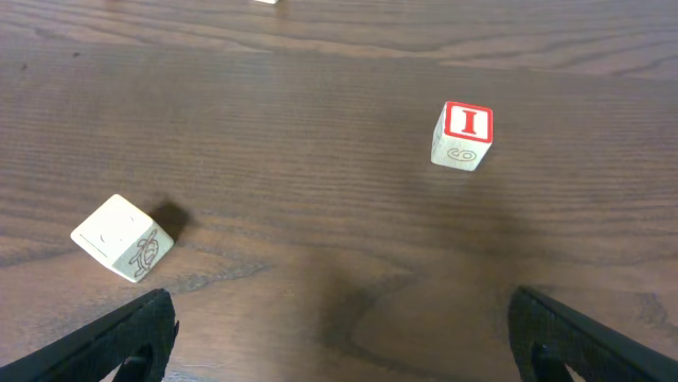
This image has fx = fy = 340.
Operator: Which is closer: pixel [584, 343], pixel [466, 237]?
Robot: Pixel [584, 343]
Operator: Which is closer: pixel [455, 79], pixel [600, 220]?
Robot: Pixel [600, 220]
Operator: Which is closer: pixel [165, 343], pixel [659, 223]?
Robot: Pixel [165, 343]
